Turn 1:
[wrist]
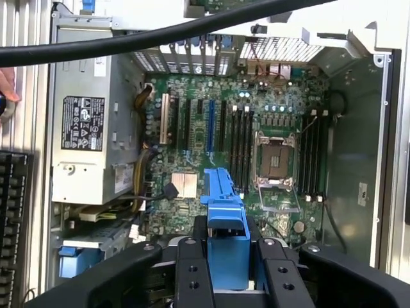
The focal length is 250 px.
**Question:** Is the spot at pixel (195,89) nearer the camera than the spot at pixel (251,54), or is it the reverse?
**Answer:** the spot at pixel (251,54)

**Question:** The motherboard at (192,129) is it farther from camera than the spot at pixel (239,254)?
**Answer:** yes

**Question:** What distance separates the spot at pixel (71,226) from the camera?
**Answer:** around 332 mm

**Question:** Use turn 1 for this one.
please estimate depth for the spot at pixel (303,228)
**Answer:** around 447 mm

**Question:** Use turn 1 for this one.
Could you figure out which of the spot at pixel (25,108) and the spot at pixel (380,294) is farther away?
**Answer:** the spot at pixel (25,108)

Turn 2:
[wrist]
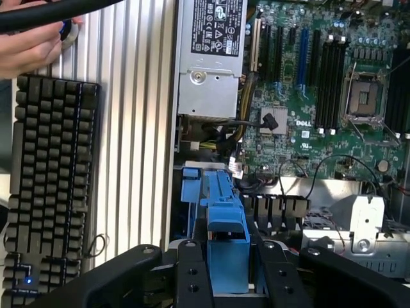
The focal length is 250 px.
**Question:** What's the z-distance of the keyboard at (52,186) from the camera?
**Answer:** around 399 mm

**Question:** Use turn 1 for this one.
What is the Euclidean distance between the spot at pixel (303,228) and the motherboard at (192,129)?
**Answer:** around 264 mm

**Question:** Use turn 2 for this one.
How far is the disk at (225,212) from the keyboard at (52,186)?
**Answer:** around 375 mm

